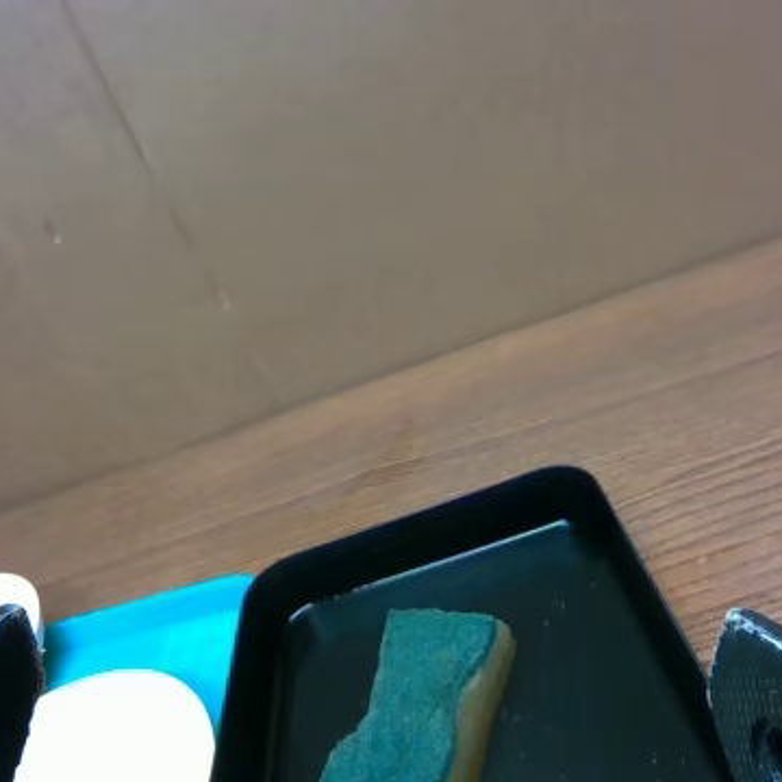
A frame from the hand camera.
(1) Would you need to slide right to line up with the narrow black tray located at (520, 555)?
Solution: yep
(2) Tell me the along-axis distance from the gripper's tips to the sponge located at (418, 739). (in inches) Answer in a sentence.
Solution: Ignoring sideways offset, the sponge located at (418, 739) is ahead of the fingertips along the gripper's axis by 4.5 in.
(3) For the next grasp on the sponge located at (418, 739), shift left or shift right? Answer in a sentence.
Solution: The side of the gripper that the sponge located at (418, 739) is on is the right.
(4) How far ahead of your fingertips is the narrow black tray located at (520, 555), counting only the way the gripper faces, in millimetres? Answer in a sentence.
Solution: Looking down the gripper's axis, the fingertips are behind the narrow black tray located at (520, 555) by 218 mm.
